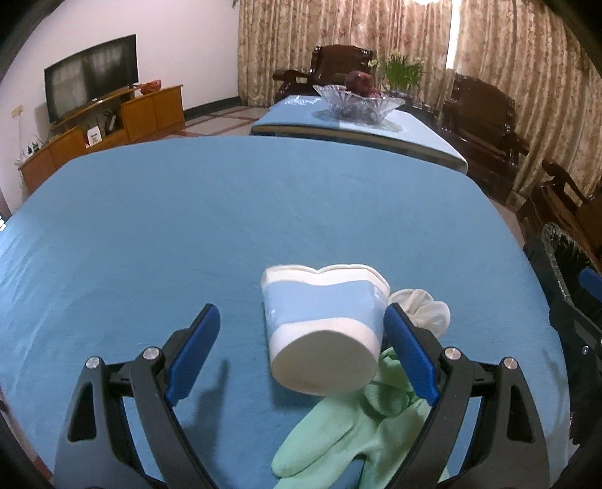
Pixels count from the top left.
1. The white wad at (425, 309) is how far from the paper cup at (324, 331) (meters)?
0.069
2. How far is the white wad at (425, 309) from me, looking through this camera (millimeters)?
118
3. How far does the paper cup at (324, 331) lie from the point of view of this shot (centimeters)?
8.9
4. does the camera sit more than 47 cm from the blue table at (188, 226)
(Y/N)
N
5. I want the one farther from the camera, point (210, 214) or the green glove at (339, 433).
point (210, 214)
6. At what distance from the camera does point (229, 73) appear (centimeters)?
276.6
